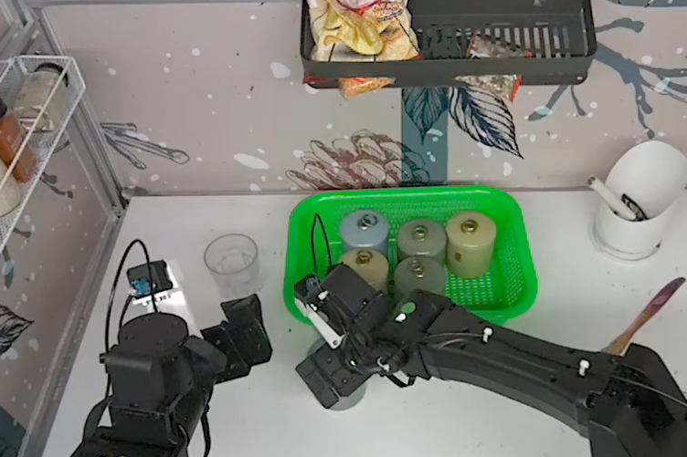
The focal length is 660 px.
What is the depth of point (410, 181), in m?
1.259
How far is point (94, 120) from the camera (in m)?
1.144
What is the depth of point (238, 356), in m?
0.673
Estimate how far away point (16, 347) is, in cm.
96.7
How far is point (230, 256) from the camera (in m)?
1.083
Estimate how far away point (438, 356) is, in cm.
63.3
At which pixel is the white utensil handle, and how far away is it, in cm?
(618, 205), 106.1 cm
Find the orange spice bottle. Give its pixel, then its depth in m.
(4, 133), 0.763 m
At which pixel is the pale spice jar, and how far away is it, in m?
(36, 89), 0.875 m
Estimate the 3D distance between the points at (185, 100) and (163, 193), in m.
0.216
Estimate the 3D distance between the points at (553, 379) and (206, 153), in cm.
85.6
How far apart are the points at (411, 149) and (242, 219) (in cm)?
33.6
